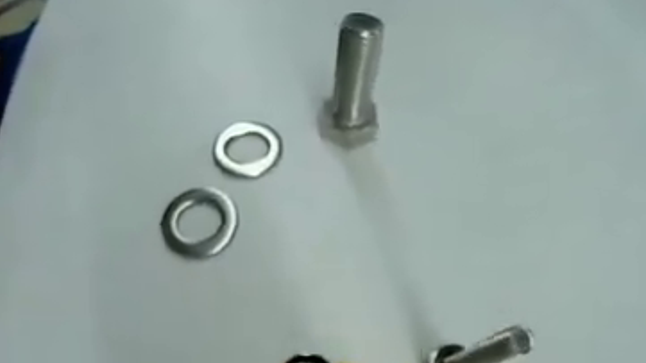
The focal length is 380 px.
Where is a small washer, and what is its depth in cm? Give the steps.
Location: (246, 129)
Endpoints: (215, 141), (278, 157)
Size in pixels = √((278 - 215)² + (157 - 141)²) = 65 px
Real size ≈ 3.5 cm
Depth = focal length · real size / size in pixels = 380 · 3.5 / 65 = 20.5 cm
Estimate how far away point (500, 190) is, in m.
0.182
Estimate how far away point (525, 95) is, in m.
0.224
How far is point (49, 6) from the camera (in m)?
0.320
